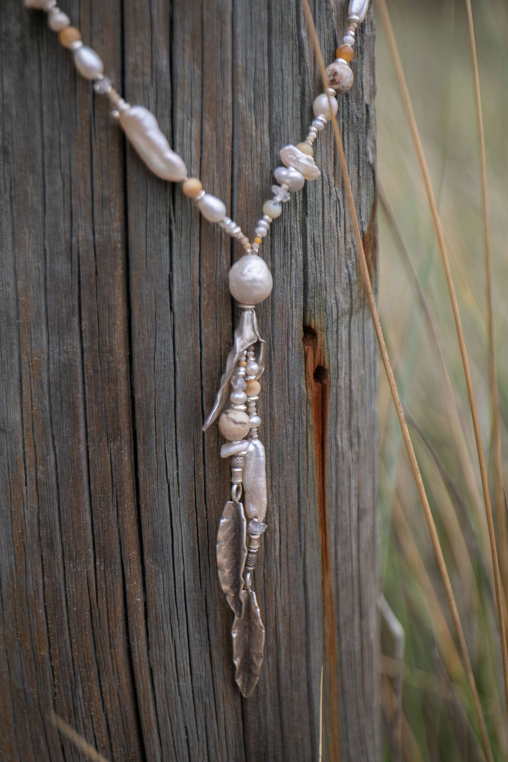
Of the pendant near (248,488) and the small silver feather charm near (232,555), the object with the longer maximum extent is the pendant.
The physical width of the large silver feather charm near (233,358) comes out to 1.0 cm.
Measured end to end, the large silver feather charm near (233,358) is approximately 3.3 cm.
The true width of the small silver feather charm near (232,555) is 0.8 cm.
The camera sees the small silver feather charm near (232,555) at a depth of 17.7 cm.
